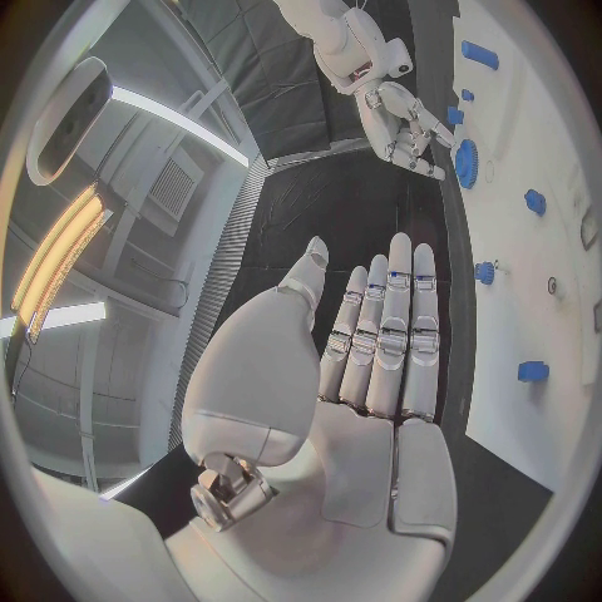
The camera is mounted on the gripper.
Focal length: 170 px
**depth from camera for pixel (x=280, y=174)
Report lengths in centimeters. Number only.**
135.0

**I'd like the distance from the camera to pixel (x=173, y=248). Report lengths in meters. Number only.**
1.635

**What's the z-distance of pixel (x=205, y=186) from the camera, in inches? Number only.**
72.6

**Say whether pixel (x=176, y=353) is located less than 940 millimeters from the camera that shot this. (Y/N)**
N

